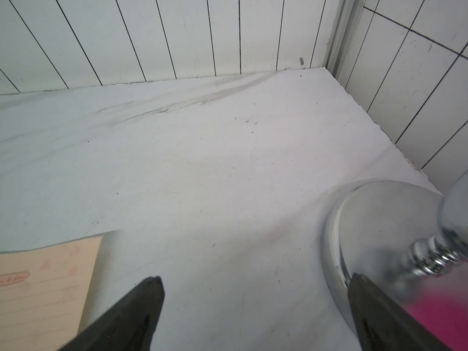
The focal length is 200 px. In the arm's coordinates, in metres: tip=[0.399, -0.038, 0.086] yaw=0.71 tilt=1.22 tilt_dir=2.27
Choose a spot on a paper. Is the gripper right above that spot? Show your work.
Paper: at (36, 283)
Going straight down, the gripper lands at: (252, 317)
Error right in the picture: about -0.170 m
Error up in the picture: about 0.017 m
Picture right, in the arm's axes = (cos(yaw), sin(yaw)) = (cos(0.71), sin(0.71)) = (0.758, 0.652)
Picture up, in the arm's axes = (-sin(yaw), cos(yaw)) = (-0.652, 0.758)
Move = error right * picture right + error up * picture up = -0.170 * (0.758, 0.652) + 0.017 * (-0.652, 0.758) = (-0.140, -0.098) m
Target = tip + move = (0.399, -0.038) + (-0.140, -0.098) = (0.259, -0.136) m
Length of the move = sqrt((-0.140)^2 + (-0.098)^2) = 0.171 m
Lined up (within 0.02 m)? 0.171 >= 0.02, so no
